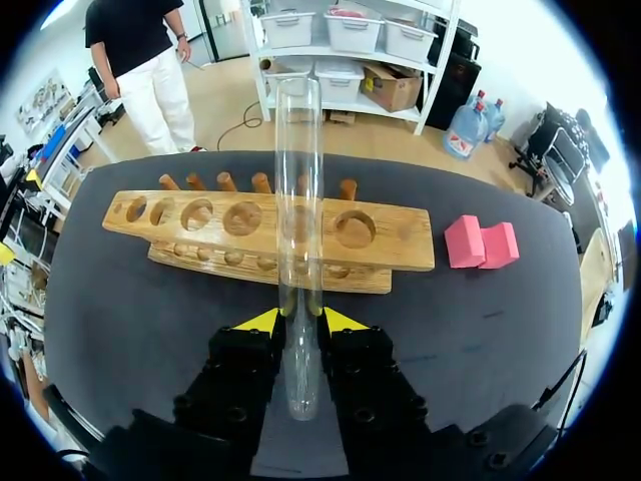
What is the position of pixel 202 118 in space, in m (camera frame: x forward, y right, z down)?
(1.539, -0.947, -1.035)

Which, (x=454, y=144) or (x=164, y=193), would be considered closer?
(x=164, y=193)

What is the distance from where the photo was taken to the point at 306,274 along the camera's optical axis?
91mm

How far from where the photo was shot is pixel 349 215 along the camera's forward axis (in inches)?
4.36

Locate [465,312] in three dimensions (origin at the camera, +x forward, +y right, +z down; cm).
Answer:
(15.8, 15.8, 7.9)

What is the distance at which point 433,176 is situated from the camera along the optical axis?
225 mm

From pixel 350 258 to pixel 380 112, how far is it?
1.47 meters

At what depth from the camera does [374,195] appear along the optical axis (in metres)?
0.21

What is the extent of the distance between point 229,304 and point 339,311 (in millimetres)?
95

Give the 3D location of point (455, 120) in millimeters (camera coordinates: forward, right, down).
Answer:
(1076, 1049, -803)

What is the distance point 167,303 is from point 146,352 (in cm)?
6.6

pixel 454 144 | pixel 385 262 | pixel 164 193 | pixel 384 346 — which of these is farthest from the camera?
pixel 454 144

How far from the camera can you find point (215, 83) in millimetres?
1847

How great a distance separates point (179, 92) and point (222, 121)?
62.2 cm

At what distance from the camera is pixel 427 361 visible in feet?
0.47

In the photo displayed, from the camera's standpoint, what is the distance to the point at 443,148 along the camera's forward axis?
127.3cm

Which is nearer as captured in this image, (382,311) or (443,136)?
(382,311)

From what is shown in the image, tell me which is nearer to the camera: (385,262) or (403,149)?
(385,262)

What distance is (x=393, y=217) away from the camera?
0.350ft

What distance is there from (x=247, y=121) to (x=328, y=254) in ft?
5.51

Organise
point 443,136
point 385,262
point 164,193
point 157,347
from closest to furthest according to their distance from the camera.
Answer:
point 385,262, point 164,193, point 157,347, point 443,136

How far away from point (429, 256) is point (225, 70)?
3100 mm

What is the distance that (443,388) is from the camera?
5.05 inches
